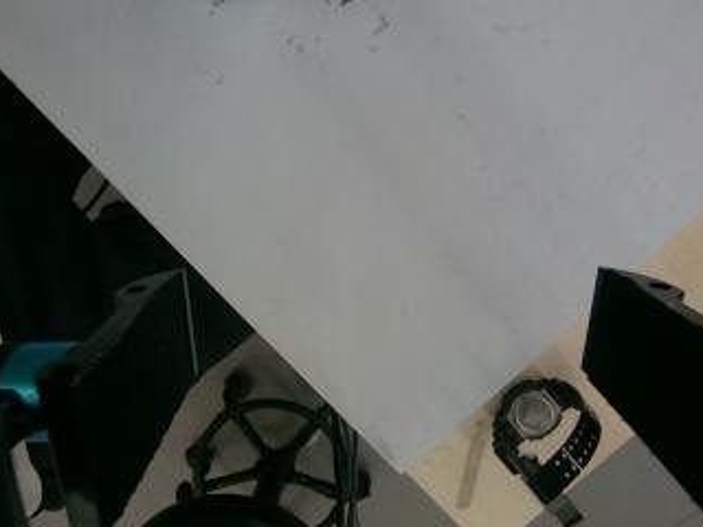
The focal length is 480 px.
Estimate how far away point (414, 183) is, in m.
0.38
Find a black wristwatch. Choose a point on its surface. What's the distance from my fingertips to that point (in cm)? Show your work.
Where the fingertips would meet: at (375, 290), depth ≈ 11.2 cm
Black wristwatch: at (541, 422), depth ≈ 39.8 cm
Forward = object depth - fingertip depth = 39.8 - 11.2 = 28.6 cm
Right of the fingertips ≈ 16.2 cm
Down from the fingertips ≈ 12.7 cm
Total distance = sqrt(forward^2 + right^2 + down^2) = sqrt(28.6^2 + 16.2^2 + 12.7^2) = 35.2 cm
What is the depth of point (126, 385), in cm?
7.4
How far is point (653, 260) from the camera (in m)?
0.39
